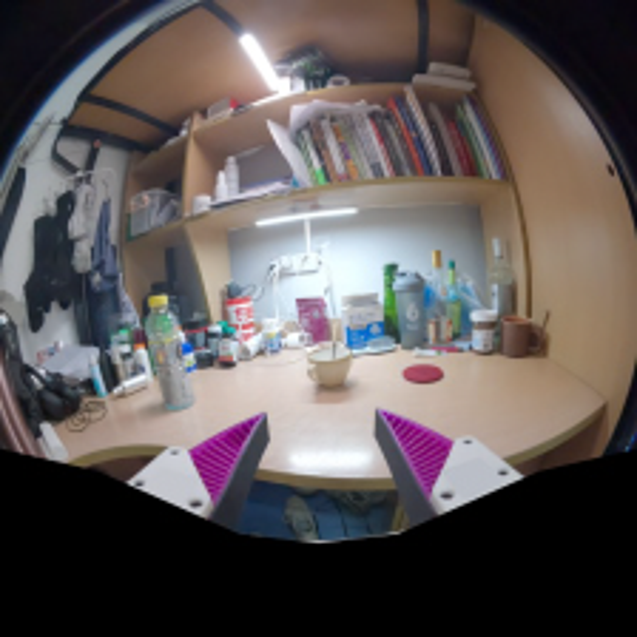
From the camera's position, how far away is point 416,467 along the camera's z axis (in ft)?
0.27

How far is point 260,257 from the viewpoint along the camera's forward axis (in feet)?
3.43

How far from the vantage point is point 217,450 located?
95 mm

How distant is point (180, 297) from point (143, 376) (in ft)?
1.39

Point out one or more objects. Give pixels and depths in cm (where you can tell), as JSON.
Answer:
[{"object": "red coaster", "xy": [422, 373], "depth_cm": 51.0}, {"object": "green cap", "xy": [123, 334], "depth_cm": 63.1}, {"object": "small white cup", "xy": [331, 365], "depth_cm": 48.9}, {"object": "wooden side wall", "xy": [570, 228]}, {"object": "light wooden desk", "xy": [314, 422], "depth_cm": 38.3}]

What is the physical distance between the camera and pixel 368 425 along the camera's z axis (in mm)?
358

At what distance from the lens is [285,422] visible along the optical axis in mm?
388

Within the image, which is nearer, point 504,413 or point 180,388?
point 504,413

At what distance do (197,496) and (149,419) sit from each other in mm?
458

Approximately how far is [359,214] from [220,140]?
64.3 cm

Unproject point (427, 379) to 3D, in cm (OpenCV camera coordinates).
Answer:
(22.8, 13.2, 48.0)

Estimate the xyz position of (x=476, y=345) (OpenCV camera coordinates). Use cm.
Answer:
(42.4, 7.7, 57.5)

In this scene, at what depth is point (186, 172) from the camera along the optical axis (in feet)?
2.11

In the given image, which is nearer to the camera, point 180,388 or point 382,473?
point 382,473

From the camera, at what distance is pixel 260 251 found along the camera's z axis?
104.2 cm

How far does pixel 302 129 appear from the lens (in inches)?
23.93

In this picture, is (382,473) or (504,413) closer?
(382,473)

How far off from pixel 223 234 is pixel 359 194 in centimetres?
55.8
